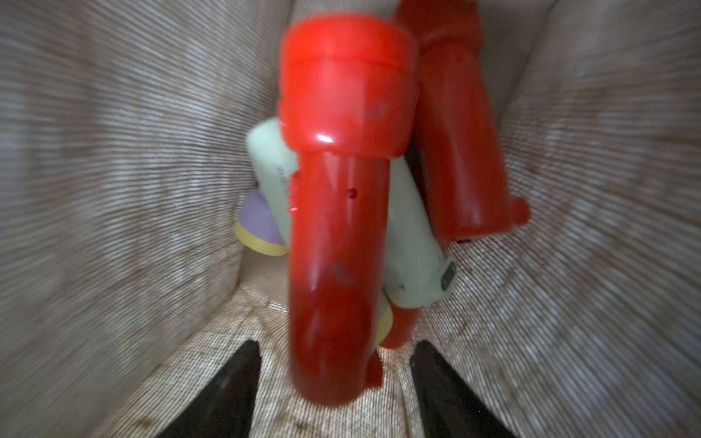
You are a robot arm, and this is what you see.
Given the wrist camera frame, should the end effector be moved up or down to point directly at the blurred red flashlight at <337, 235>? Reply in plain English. Shift up.
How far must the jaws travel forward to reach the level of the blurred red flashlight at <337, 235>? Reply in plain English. 0.9 centimeters along the approach axis.
